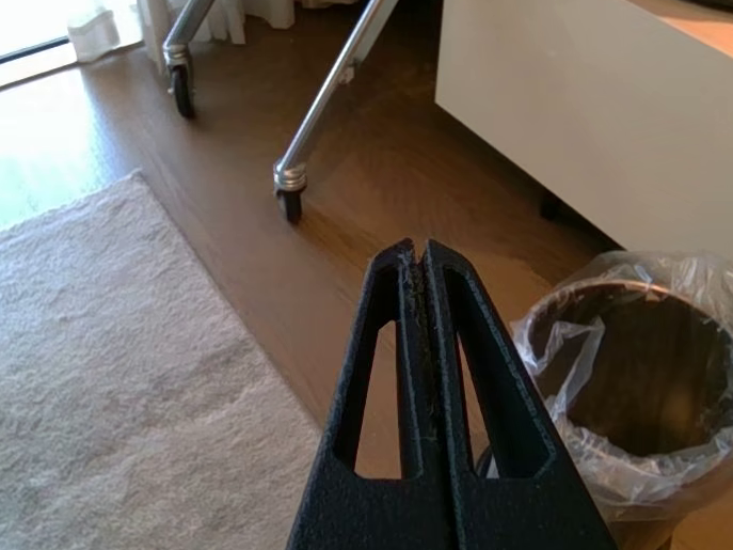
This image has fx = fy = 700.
- How far back from the surface at (x=724, y=524) is the surface at (x=265, y=266) along the optical axis in centimeters? Reply in plain English.
- Along the optical axis, the surface at (x=265, y=266) is offset behind the surface at (x=724, y=524) by 28.6 cm.
- Find out if the surface at (x=207, y=82) is farther than 300 cm from the camera
- No.
- How far away from the viewer does the surface at (x=423, y=135) sit in centimeters? Reply in plain English.
- The surface at (x=423, y=135) has a depth from the camera of 132.0 cm.
- From the camera's point of view, is the surface at (x=273, y=481) or the surface at (x=516, y=100) farther away? Reply in plain English.
- Of the pair the surface at (x=516, y=100) and the surface at (x=273, y=481), the one farther out is the surface at (x=516, y=100).
- How far back from the lens is the surface at (x=675, y=467) in centimeters? Reply in plain English.
- The depth of the surface at (x=675, y=467) is 49.5 cm.
